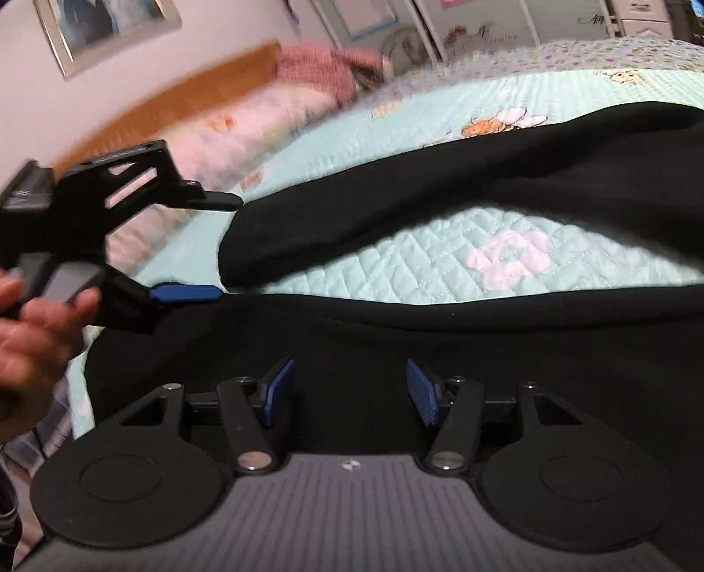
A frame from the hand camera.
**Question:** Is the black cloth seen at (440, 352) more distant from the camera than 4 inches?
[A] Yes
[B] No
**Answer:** A

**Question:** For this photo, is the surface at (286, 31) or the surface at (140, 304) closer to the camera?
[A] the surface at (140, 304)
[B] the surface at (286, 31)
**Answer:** A

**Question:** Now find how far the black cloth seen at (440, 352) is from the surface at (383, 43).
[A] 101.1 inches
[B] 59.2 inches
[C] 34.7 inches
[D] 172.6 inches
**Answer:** A

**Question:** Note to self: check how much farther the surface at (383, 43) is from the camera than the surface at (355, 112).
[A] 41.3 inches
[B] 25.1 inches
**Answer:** A

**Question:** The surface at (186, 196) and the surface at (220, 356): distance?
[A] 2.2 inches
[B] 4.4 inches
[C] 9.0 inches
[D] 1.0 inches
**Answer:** B

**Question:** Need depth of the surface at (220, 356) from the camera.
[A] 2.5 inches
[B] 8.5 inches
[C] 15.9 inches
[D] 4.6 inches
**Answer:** B

